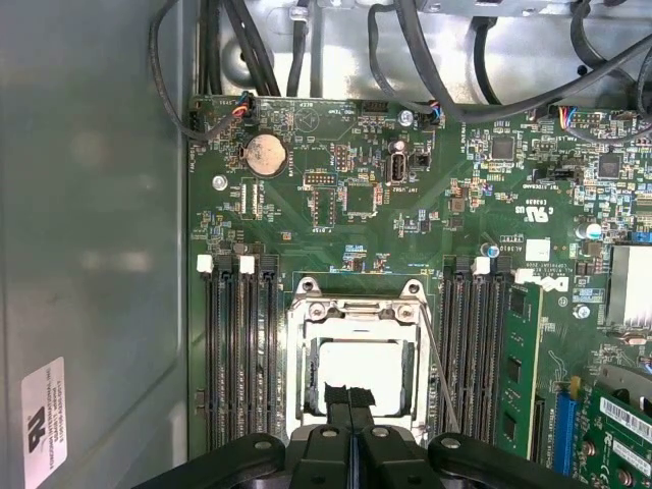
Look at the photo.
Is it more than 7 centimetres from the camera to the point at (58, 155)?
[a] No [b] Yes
[b] Yes
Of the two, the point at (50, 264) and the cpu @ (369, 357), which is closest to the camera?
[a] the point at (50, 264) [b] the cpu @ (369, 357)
[a] the point at (50, 264)
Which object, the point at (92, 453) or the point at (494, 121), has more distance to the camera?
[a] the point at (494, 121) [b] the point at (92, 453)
[a] the point at (494, 121)
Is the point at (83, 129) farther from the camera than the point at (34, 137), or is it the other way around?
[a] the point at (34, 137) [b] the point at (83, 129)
[b] the point at (83, 129)
